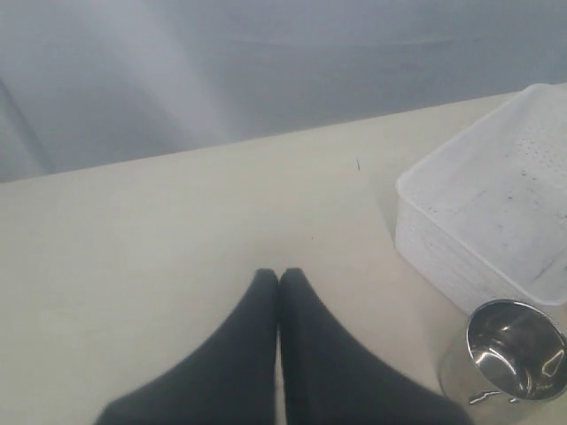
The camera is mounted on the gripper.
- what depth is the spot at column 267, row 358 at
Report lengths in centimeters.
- Around 7.2 cm.
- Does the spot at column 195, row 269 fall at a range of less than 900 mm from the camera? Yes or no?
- Yes
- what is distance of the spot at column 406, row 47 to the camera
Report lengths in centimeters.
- Looks like 81.5 cm.
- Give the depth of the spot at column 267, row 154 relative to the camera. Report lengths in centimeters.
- It's roughly 53.9 cm from the lens.
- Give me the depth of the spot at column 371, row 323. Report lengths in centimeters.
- The camera is 38.6 cm from the spot at column 371, row 323.
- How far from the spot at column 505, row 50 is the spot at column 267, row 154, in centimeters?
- 58.9 cm or so.
